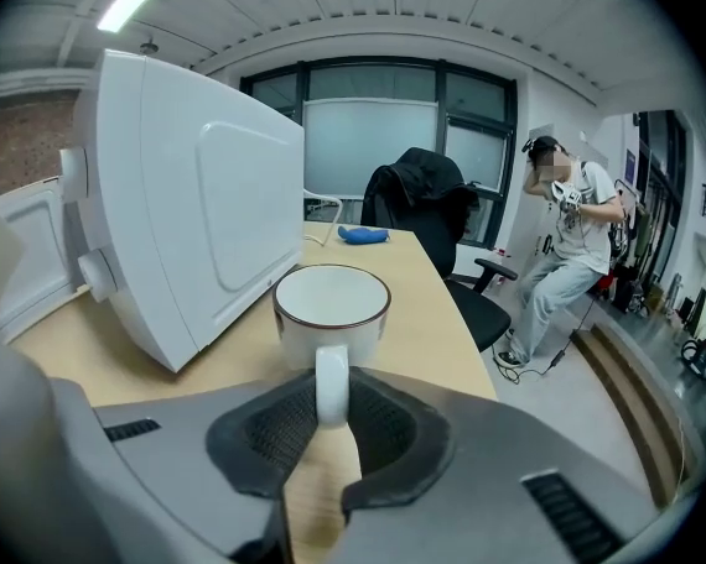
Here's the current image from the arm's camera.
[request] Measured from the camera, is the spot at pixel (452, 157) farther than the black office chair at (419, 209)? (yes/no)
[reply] Yes
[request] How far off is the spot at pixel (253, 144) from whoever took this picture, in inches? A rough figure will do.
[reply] 6in
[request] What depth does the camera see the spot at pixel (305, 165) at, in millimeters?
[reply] 2149mm
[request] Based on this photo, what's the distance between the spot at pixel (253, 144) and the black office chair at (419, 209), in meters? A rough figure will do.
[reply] 0.83m
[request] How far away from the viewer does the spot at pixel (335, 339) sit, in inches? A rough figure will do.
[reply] 4in
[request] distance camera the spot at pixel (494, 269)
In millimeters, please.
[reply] 851mm
